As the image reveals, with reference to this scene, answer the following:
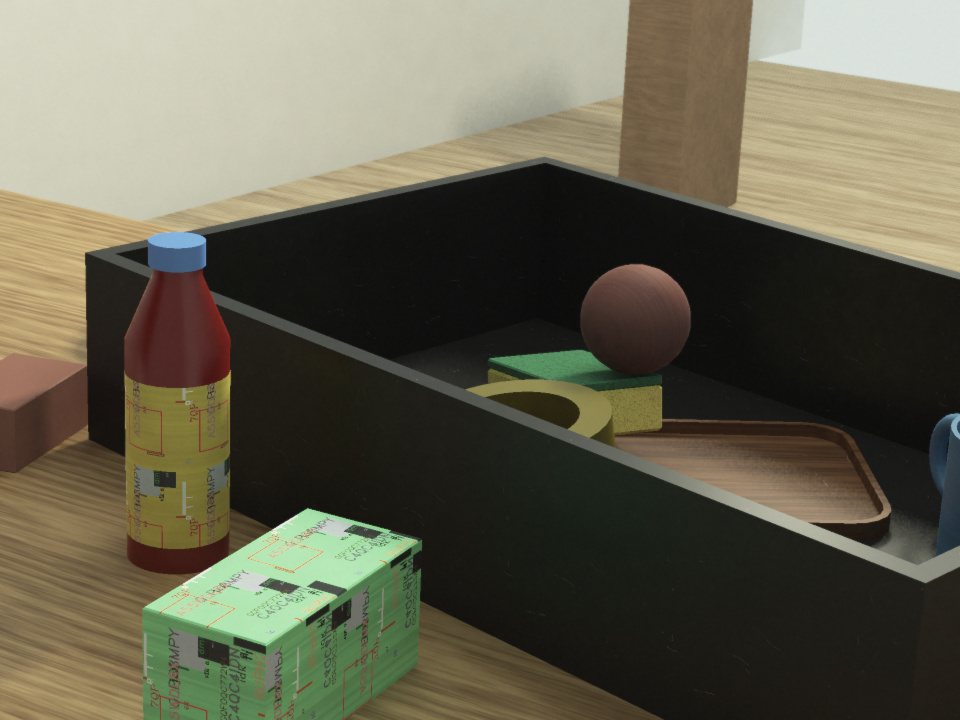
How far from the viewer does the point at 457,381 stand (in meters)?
1.475

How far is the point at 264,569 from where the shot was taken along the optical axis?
40.45 inches

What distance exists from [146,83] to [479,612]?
3317mm

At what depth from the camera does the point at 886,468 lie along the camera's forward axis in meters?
1.360

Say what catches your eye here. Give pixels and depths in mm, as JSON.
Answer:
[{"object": "bottle", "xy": [177, 415], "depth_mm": 1149}, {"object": "box", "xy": [287, 626], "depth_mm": 973}]

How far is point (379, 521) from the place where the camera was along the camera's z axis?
1.172 metres

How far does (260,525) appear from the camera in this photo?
1.245m

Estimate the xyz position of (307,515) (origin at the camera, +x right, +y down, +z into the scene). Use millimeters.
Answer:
(-85, 77, 1089)

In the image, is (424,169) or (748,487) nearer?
(748,487)

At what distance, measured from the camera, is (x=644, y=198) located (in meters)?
1.511

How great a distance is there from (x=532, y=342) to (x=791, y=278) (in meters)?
0.211

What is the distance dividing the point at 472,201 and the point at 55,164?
2.774 m

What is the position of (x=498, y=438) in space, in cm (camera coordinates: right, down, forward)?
(0.9, 3.9, 109.2)

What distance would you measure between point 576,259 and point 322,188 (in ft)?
10.351

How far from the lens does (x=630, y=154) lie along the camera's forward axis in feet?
14.688

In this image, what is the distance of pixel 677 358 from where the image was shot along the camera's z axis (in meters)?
1.520

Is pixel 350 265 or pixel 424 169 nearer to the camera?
pixel 350 265

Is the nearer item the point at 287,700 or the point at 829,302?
the point at 287,700
